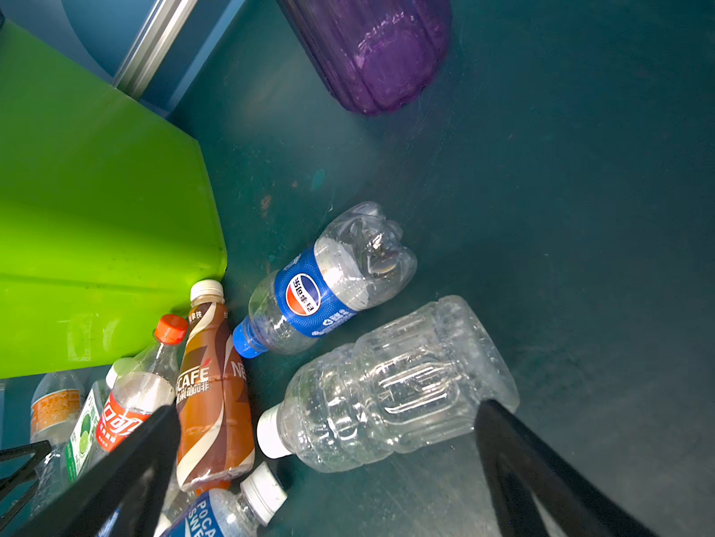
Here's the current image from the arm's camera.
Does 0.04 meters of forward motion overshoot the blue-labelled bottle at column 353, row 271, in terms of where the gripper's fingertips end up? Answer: No.
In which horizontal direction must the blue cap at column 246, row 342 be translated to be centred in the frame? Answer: right
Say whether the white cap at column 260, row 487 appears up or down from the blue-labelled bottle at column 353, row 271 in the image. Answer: down
